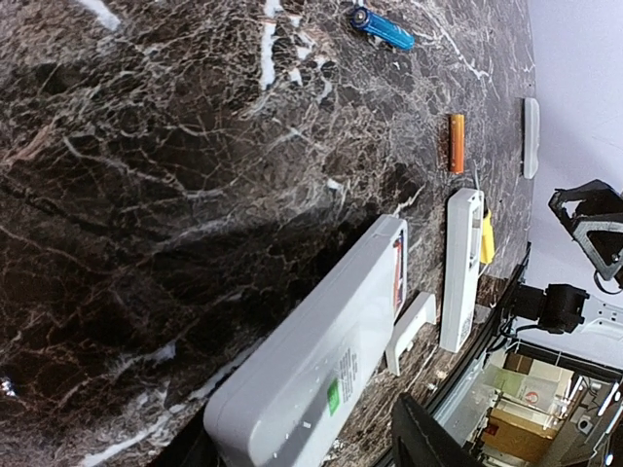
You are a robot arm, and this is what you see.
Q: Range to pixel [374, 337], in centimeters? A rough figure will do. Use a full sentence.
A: The range from the camera to pixel [374, 337] is 13 centimeters.
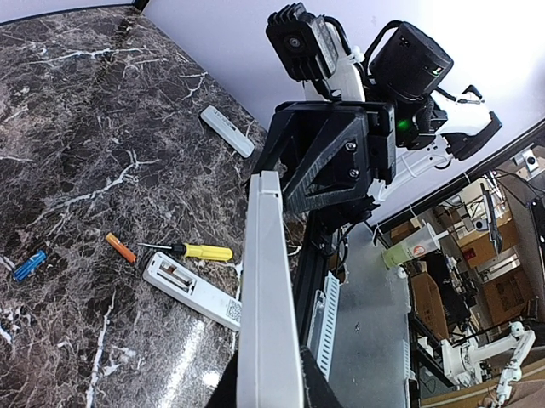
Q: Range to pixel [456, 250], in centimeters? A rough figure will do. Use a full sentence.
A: The range from the camera to pixel [456, 250] is 433 centimeters.
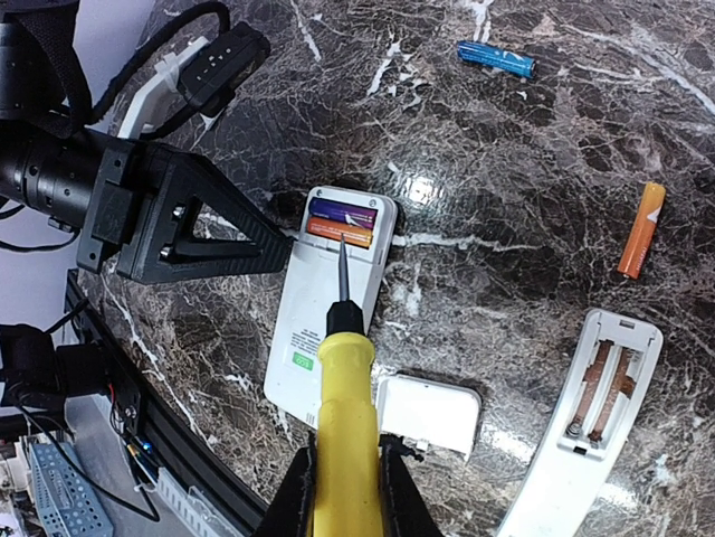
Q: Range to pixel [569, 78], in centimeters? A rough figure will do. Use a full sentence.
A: The range from the camera to pixel [569, 78] is 15 centimeters.
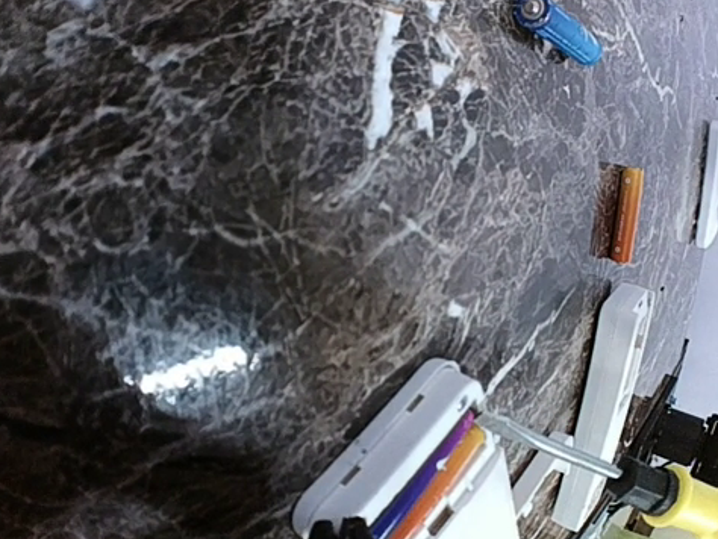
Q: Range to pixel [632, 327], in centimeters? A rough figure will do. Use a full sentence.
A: The range from the camera to pixel [632, 327] is 21 centimeters.
